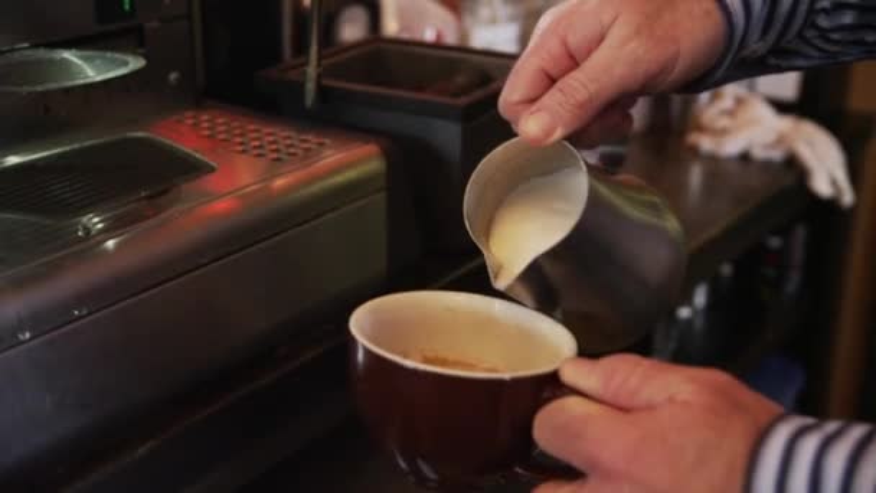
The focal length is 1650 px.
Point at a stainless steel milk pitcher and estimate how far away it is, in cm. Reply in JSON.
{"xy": [594, 248], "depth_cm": 75.0}
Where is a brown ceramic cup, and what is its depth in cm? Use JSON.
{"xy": [454, 381], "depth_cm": 67.4}
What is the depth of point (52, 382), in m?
0.705
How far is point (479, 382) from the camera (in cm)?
67.4
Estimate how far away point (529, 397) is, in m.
0.685
